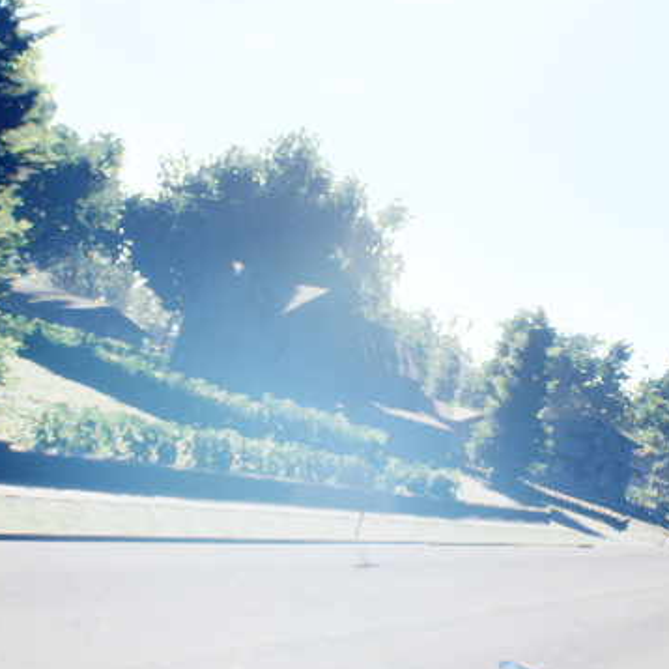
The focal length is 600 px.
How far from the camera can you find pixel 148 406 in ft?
112

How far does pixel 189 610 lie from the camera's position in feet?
32.0

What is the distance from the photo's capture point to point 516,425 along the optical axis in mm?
51294

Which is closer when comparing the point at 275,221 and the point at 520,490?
the point at 520,490

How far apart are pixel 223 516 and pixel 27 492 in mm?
4693

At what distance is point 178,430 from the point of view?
57.8 ft

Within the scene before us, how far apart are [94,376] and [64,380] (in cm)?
267

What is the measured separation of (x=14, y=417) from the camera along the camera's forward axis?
69.9 feet

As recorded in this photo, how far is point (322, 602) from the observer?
11722mm

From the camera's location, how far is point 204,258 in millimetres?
56518

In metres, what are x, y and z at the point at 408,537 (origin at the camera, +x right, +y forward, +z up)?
(2.49, 19.51, -6.82)

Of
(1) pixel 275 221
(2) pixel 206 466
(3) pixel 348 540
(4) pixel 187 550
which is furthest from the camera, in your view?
(1) pixel 275 221

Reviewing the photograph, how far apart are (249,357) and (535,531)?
22.7m

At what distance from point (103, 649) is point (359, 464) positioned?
15.7 metres

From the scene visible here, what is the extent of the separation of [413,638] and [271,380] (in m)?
30.2

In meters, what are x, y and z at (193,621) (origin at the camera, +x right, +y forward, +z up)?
(-2.22, 9.39, -4.58)

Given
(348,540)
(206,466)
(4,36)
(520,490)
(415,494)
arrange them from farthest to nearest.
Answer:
1. (520,490)
2. (415,494)
3. (206,466)
4. (348,540)
5. (4,36)

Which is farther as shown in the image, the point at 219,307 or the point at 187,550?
the point at 219,307

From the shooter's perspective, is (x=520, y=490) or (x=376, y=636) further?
(x=520, y=490)

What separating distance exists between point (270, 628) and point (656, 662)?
1029 cm

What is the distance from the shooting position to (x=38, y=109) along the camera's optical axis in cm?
1399

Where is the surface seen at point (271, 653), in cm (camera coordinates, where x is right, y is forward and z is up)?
(-95, 903, -493)

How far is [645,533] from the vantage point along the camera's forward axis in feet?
149
